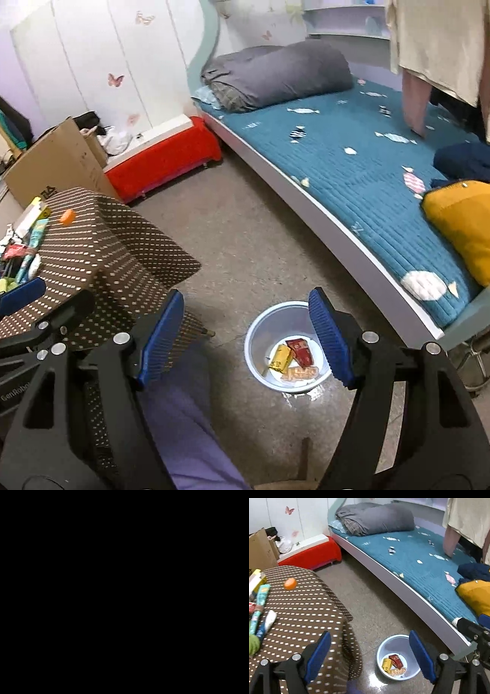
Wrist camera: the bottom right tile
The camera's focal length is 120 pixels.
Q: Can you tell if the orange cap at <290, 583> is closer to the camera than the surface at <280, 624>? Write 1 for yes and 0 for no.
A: 0
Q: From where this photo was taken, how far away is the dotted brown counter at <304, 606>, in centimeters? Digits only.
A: 20.4
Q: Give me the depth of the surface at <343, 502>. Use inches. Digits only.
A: 51.6
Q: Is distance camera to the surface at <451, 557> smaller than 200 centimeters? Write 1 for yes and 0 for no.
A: 1
